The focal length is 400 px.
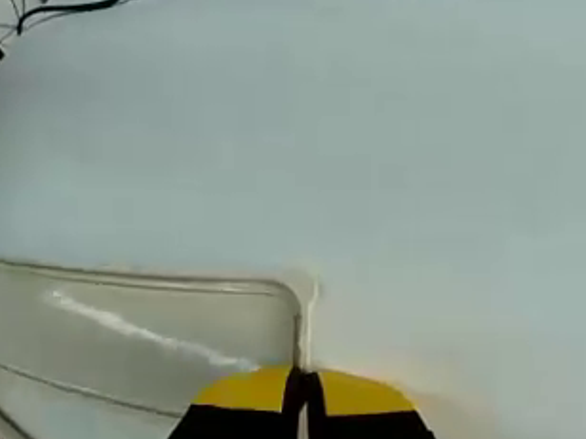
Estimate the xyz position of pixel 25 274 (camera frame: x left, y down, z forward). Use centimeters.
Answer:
(15.4, 3.5, 19.3)

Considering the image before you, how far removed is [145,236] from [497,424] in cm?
15.9

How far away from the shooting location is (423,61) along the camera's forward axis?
0.164 m

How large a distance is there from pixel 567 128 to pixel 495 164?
3.7 centimetres

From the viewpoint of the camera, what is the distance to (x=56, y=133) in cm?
24.4

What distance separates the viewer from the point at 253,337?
0.453ft

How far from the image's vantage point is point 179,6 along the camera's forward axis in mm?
259

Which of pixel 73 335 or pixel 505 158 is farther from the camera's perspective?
pixel 73 335

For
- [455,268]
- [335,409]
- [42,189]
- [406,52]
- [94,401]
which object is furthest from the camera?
[42,189]

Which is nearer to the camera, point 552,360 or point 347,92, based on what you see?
point 552,360

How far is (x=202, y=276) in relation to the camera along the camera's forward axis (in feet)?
0.509

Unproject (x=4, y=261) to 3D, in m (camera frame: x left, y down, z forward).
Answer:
(0.183, 0.030, 0.206)

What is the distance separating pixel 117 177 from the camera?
0.651 ft

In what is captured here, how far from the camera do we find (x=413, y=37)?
17.3cm

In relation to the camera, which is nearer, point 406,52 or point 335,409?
point 335,409

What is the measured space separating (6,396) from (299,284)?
0.592ft

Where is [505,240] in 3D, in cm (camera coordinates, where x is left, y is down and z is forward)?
(-7.2, 0.8, 12.2)

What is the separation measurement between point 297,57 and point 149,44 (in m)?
0.125

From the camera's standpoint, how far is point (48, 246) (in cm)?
19.6

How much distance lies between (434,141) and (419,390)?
0.302ft

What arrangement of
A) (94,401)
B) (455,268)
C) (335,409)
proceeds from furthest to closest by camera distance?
1. (94,401)
2. (455,268)
3. (335,409)

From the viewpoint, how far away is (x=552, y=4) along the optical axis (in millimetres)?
154

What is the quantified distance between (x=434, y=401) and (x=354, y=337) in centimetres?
3.4
